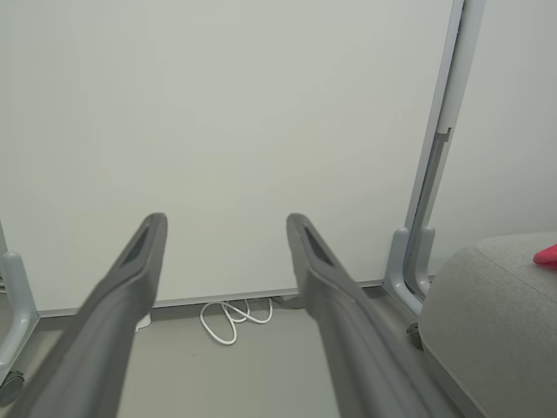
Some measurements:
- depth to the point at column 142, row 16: 20.8 in
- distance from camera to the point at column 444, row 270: 25.6 in
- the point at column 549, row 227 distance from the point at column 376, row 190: 24.6 in
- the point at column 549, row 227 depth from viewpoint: 40.6 in
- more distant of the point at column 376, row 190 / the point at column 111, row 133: The point at column 376, row 190
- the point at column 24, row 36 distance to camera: 19.0 in
